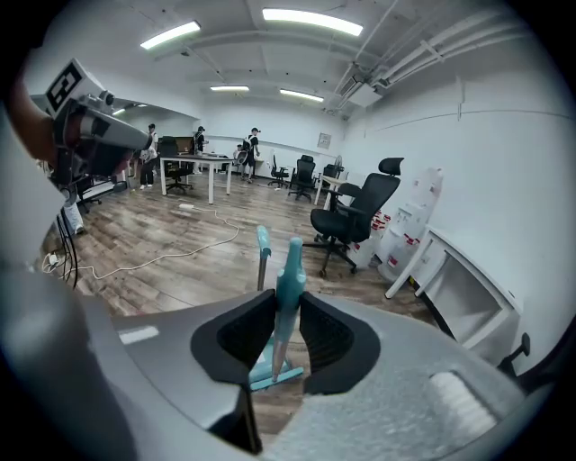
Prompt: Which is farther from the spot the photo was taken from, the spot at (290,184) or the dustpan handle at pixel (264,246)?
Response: The spot at (290,184)

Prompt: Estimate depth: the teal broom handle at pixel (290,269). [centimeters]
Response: 10.1 cm

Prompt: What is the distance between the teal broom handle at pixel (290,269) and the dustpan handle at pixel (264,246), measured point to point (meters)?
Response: 0.239 m

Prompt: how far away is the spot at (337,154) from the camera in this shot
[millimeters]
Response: 4665 mm

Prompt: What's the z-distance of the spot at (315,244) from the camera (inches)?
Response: 56.4 in

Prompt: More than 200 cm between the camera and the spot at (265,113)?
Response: Yes

